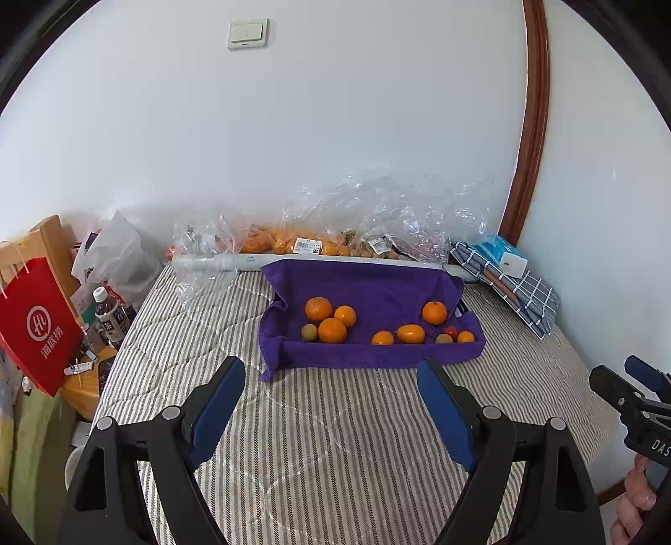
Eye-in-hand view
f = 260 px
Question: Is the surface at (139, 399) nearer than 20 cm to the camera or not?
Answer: No

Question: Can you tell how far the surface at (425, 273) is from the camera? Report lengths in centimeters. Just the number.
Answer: 49.7

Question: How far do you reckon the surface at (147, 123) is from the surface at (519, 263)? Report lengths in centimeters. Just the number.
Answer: 97.2

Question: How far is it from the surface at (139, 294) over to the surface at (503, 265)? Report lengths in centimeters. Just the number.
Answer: 88.4

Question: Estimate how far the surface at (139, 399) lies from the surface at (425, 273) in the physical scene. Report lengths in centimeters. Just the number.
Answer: 53.8

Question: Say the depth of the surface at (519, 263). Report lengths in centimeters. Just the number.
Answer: 51.1

